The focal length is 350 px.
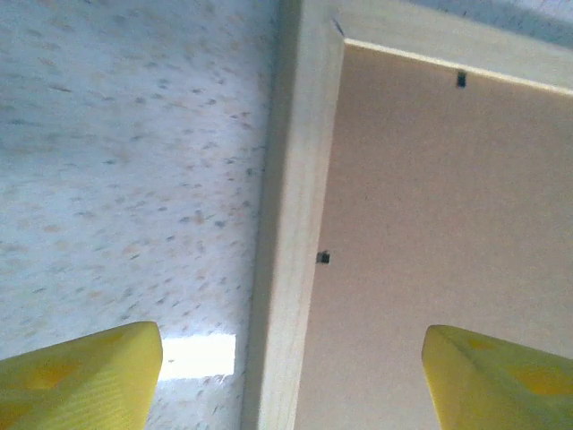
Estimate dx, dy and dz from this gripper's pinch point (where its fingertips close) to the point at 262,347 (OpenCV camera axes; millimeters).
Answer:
(-12, 28, 70)

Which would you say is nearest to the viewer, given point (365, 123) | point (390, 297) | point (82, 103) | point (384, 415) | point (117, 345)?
point (117, 345)

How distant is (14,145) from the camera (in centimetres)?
12.0

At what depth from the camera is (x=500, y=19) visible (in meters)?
0.174

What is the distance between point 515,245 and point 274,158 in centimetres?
16.8

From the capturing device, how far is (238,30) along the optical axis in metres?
0.135

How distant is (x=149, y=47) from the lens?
12.7cm

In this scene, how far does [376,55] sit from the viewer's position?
6.09 inches

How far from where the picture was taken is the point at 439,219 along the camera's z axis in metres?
0.189

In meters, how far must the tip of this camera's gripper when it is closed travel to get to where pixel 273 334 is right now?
0.073

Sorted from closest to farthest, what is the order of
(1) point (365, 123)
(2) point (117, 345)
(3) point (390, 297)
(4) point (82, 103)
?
(2) point (117, 345) → (4) point (82, 103) → (1) point (365, 123) → (3) point (390, 297)

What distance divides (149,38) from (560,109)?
8.71 inches

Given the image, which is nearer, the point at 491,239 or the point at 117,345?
the point at 117,345

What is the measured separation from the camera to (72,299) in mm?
139

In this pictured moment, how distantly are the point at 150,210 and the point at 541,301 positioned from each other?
257 mm

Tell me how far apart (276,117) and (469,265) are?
0.480 feet

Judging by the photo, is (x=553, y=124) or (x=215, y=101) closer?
(x=215, y=101)

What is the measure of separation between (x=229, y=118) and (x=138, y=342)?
0.305ft

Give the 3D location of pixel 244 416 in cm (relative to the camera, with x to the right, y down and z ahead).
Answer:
(-2.1, 10.4, 17.8)

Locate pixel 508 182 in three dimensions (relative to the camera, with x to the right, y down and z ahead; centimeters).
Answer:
(12.9, -1.9, 20.0)

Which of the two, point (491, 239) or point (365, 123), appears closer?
point (365, 123)

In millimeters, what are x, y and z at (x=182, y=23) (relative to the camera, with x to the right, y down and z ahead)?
(-39, -71, 128)

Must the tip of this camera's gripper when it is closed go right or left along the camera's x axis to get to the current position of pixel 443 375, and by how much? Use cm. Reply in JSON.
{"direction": "right", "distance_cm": 3.6}

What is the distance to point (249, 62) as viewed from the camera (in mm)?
139

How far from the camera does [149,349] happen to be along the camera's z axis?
0.087 metres

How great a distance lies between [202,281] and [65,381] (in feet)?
0.305

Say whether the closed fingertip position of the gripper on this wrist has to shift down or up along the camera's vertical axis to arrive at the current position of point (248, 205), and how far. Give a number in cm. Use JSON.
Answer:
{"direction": "up", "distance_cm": 3.8}
